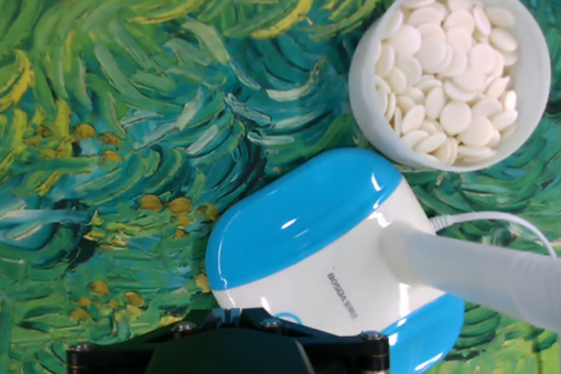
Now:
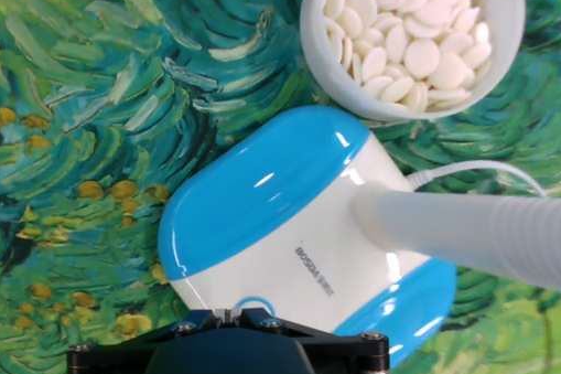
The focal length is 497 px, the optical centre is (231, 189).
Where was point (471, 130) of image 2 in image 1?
[490, 183]
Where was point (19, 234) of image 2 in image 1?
[86, 236]
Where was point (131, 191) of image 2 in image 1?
[186, 207]
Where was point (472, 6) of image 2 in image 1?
[503, 75]
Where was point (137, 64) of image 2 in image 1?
[203, 97]
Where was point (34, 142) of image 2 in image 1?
[107, 156]
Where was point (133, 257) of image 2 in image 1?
[181, 266]
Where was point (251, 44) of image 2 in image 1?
[304, 88]
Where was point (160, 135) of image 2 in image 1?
[216, 160]
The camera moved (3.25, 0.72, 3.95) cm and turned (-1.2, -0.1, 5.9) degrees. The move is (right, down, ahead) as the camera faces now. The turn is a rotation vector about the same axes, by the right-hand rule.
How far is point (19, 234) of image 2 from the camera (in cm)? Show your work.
Match in image 1: (86, 236)
Lens distortion: small
Without the rotation = (86, 236) rotated by (1.2, 0.1, -5.9) degrees = (92, 240)
Parallax in x = 92 - 19 = 73 px
Pixels from centre = 92 - 231 = -139 px
Depth = (focal length · move right - pixels from centre · move ahead) / parallax = (497 · 3.25 - (-139) · 3.95) / 73 = (1615.25 - (-549.05)) / 73 = 2164.3 / 73 = 29.6 cm
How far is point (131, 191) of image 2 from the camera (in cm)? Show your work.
Match in image 1: (186, 207)
Lens distortion: small
Without the rotation = (186, 207) rotated by (1.2, 0.1, -5.9) degrees = (188, 201)
Parallax in x = 188 - 131 = 57 px
Pixels from centre = 188 - 231 = -43 px
Depth = (focal length · move right - pixels from centre · move ahead) / parallax = (497 · 3.25 - (-43) · 3.95) / 57 = (1615.25 - (-169.85)) / 57 = 1785.1 / 57 = 31.3 cm
